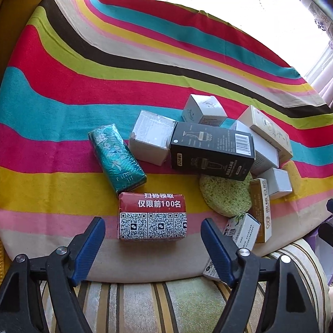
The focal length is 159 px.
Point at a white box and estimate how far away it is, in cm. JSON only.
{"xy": [151, 141], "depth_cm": 14.5}
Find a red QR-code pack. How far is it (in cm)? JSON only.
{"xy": [152, 217], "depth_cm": 12.3}
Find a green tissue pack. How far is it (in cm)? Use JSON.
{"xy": [116, 159], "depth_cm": 14.0}
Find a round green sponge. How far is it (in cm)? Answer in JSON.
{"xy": [225, 195], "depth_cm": 16.0}
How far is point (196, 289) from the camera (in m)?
0.123
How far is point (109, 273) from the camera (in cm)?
12.5
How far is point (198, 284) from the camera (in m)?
0.130
